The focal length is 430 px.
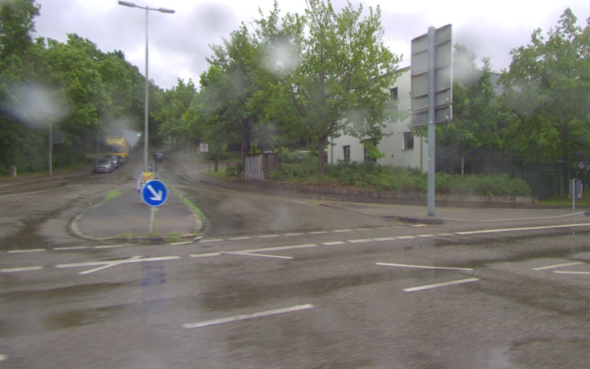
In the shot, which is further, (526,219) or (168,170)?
(526,219)

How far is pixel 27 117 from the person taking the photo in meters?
33.7

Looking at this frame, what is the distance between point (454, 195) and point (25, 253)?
77.3 feet

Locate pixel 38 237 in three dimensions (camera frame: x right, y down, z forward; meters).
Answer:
(-5.52, 1.09, 9.24)

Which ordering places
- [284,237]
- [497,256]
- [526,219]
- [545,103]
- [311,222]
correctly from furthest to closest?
[545,103] → [526,219] → [311,222] → [284,237] → [497,256]

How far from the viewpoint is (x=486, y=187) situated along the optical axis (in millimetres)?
26296

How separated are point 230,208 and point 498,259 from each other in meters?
5.86

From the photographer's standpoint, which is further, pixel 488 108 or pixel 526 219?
pixel 488 108

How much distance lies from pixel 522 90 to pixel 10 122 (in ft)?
113

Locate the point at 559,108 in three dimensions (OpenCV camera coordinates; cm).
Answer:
(1641, -451, 2629)

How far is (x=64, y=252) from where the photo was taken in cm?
756

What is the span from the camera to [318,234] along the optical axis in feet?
32.7

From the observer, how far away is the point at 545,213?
51.2 feet

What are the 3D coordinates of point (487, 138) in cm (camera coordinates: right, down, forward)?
(1239, -287, 2735)

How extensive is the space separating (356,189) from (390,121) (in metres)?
10.3

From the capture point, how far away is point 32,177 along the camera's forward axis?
31413 mm

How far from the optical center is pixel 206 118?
38.8 m

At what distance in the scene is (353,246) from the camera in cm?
866

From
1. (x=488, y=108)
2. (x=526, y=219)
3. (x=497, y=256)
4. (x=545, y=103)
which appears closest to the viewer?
(x=497, y=256)

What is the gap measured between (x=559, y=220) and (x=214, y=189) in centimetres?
1095

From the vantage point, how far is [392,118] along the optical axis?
103 ft

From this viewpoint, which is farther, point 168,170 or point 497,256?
point 168,170

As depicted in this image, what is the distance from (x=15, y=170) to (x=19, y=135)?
4.23 m
